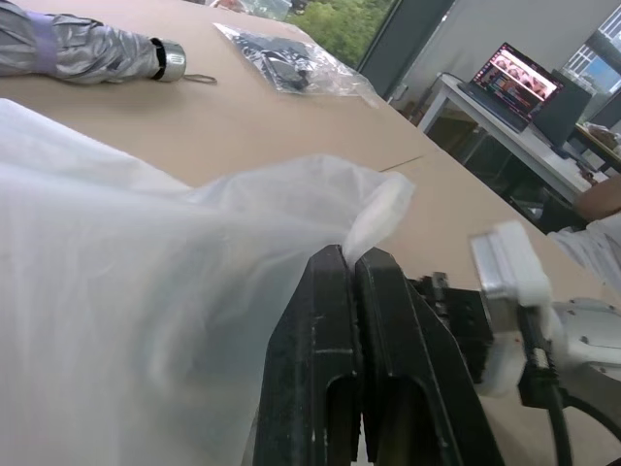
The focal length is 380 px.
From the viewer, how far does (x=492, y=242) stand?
0.574 ft

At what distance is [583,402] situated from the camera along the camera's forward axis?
195mm

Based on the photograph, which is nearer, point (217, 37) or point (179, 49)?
point (179, 49)

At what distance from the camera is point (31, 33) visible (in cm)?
24.2

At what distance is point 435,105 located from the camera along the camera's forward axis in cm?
147.6

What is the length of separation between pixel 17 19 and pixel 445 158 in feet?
1.815

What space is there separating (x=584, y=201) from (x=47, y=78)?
1210 mm

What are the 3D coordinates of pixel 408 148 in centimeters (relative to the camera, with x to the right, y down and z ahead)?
(14.3, -12.5, 56.0)

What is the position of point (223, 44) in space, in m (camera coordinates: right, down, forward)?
(-0.110, -0.241, 0.485)

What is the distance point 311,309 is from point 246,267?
0.038 metres

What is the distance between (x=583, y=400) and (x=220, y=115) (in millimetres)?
344

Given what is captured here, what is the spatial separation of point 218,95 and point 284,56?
15.3 centimetres

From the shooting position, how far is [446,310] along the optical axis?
18.1 centimetres

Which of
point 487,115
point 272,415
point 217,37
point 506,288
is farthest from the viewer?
point 487,115

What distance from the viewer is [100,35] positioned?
0.278 meters

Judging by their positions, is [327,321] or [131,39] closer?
[327,321]

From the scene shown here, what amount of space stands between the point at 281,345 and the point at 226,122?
328 mm

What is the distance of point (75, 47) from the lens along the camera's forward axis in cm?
26.2

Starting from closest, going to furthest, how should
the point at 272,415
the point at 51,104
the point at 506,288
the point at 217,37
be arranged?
the point at 272,415 → the point at 506,288 → the point at 51,104 → the point at 217,37

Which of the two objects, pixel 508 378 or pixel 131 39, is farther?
pixel 131 39

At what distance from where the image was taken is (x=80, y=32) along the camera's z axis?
26.7cm

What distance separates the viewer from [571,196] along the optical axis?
3.807 feet

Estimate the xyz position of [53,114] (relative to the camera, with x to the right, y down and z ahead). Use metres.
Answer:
(-0.176, -0.082, 0.261)
